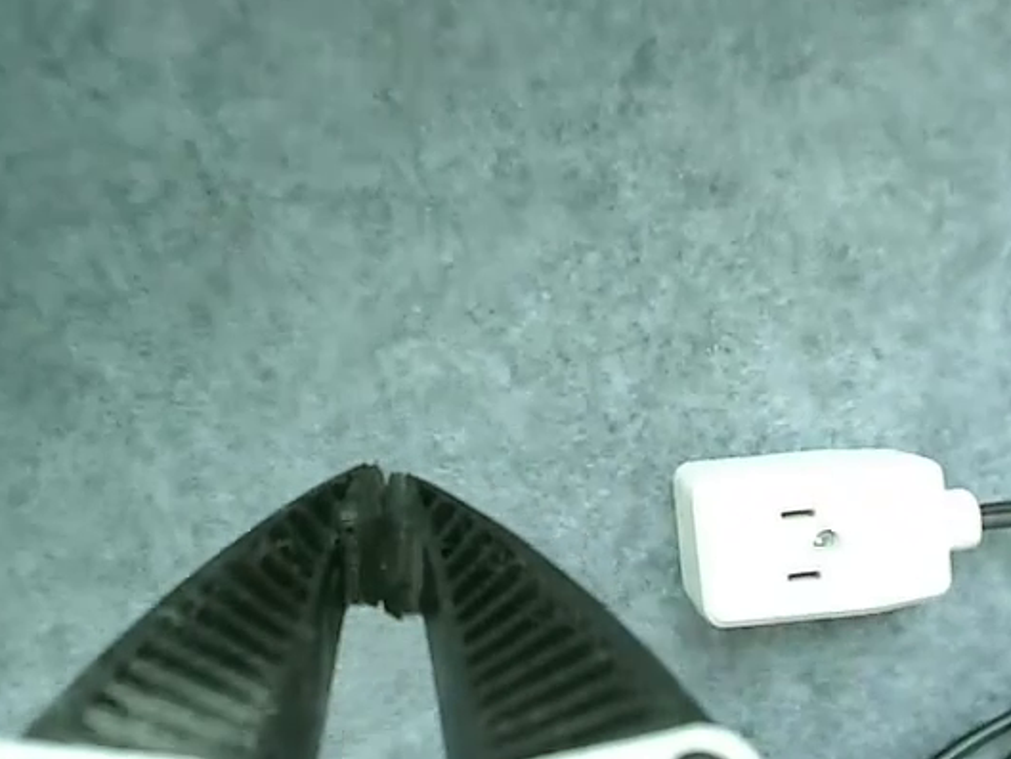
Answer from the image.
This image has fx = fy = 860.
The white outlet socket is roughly 0.032 m across.
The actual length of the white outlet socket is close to 0.060 m.
